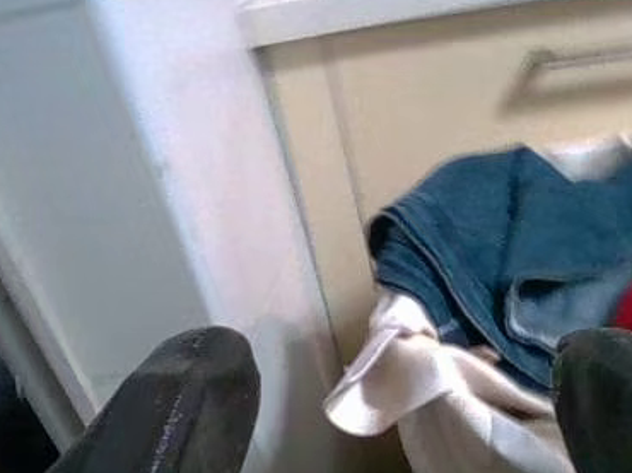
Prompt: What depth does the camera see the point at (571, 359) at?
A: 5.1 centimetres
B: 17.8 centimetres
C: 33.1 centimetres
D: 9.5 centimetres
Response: D: 9.5 centimetres

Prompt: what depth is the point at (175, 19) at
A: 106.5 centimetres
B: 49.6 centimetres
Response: B: 49.6 centimetres

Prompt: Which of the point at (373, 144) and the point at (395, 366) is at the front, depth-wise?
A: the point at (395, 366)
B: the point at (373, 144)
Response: A: the point at (395, 366)

